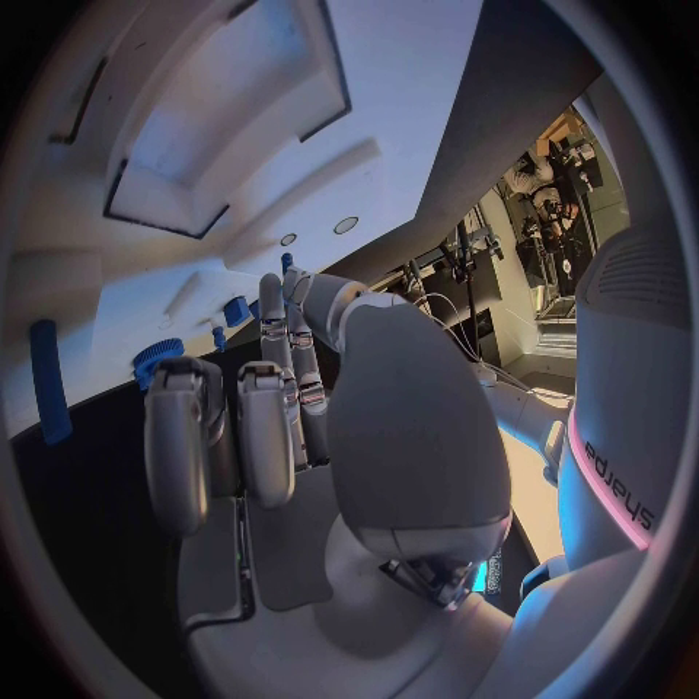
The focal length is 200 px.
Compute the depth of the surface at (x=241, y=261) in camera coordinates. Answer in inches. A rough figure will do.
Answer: 5 inches
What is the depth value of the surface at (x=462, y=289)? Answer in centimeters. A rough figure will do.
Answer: 127 centimeters
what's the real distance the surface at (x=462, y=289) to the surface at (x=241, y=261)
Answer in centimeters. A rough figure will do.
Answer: 152 centimeters
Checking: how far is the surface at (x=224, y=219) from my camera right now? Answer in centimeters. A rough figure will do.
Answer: 8 centimeters
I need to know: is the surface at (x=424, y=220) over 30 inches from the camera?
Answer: Nope
